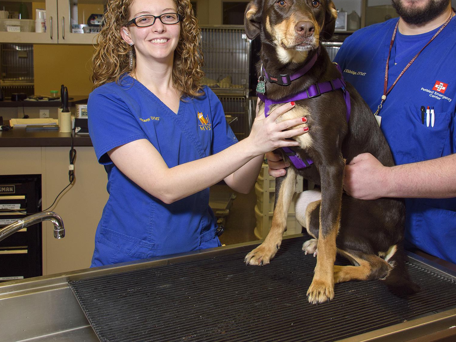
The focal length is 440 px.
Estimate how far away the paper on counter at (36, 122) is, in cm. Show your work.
Endpoints: (9, 123), (58, 122)
Real size ~ 37.5 cm
Apparent size = sqrt((58 - 9)**2 + (123 - 122)**2) = 49 px
Distance from the camera = focal length * real size / apparent size = 440 * 37.5 / 49 = 336.7 cm
